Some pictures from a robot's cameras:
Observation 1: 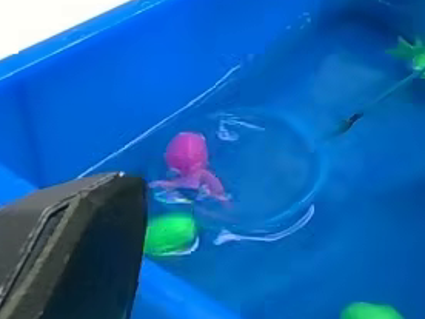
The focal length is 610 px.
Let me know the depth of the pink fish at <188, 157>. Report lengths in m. The distance from the camera to the pink fish at <188, 157> is 0.248 m.
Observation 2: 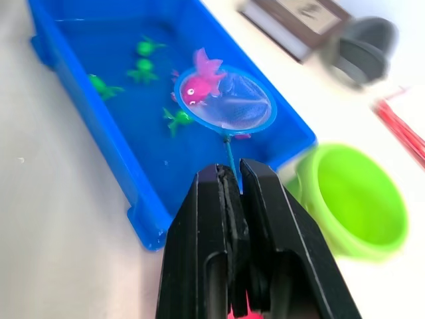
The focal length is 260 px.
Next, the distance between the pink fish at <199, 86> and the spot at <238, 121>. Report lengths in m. Measured in 3D, the distance from the pink fish at <199, 86> to the spot at <238, 121> is 0.041 m.
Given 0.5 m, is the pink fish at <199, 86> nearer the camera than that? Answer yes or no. yes
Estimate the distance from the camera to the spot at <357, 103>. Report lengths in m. The range from the camera to the spot at <357, 103> is 0.471 m.
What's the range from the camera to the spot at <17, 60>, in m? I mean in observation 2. The spot at <17, 60> is at a depth of 0.260 m.
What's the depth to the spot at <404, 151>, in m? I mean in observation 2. The spot at <404, 151> sits 0.448 m from the camera.
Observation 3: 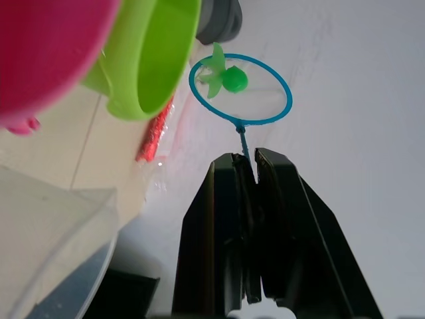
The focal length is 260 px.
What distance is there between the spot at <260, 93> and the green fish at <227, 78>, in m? A string stretched from the spot at <260, 93> to the green fish at <227, 78> would measure 0.026 m.
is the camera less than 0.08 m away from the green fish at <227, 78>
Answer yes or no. no
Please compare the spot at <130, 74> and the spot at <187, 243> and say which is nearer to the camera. Looking at the spot at <130, 74> and the spot at <187, 243>, the camera sits closer to the spot at <187, 243>.
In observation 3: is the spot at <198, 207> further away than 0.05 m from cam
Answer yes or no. yes
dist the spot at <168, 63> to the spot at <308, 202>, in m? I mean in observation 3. The segment joining the spot at <168, 63> and the spot at <308, 202> has a length of 0.207 m.
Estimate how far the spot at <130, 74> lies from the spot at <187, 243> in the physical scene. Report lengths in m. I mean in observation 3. From the spot at <187, 243> to the spot at <130, 74> it is 0.134 m.
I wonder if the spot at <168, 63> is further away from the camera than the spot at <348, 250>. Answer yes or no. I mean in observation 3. yes
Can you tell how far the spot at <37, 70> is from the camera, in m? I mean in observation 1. The spot at <37, 70> lies at roughly 0.205 m from the camera.
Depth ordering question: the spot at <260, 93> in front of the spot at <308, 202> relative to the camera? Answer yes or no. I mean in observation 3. no
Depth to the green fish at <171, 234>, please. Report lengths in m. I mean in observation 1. Along the camera's viewing axis, the green fish at <171, 234> is 0.217 m out.
